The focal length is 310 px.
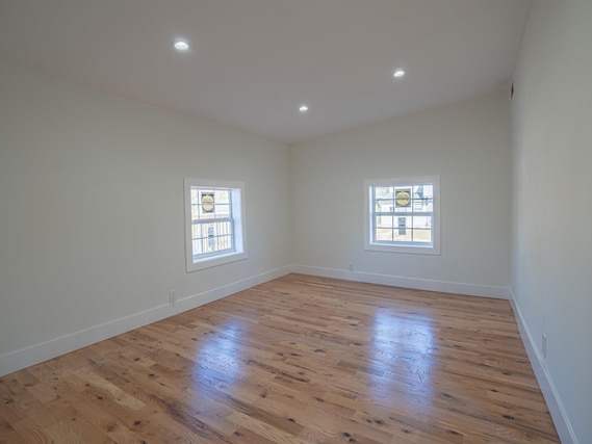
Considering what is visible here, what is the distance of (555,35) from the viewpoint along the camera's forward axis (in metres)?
1.83

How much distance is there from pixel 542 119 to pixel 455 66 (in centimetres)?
135

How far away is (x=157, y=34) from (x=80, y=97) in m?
1.17

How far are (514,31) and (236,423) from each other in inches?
146

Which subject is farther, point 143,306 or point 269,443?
point 143,306

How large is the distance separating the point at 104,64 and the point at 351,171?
3702 millimetres

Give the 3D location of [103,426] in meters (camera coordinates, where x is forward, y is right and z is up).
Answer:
(1.86, -1.16, -1.24)

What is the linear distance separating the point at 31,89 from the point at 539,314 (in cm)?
438

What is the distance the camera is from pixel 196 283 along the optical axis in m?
4.07

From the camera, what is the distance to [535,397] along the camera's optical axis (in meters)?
2.06

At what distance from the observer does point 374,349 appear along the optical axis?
9.14 feet

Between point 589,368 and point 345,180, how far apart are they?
13.8 feet

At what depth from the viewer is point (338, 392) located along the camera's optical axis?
2157 mm

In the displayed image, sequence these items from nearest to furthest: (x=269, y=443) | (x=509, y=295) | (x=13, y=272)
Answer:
1. (x=269, y=443)
2. (x=13, y=272)
3. (x=509, y=295)

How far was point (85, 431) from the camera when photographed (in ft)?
5.99

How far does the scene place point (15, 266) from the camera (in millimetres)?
2479

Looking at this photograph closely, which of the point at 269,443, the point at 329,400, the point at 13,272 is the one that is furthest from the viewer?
the point at 13,272

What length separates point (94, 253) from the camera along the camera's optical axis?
9.81ft

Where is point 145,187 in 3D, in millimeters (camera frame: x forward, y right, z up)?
(3441, -1684, 383)

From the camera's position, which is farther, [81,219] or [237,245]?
[237,245]

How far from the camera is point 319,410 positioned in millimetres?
1974

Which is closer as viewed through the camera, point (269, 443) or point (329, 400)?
point (269, 443)

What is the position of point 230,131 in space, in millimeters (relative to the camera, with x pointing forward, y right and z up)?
(4583, -971, 1339)
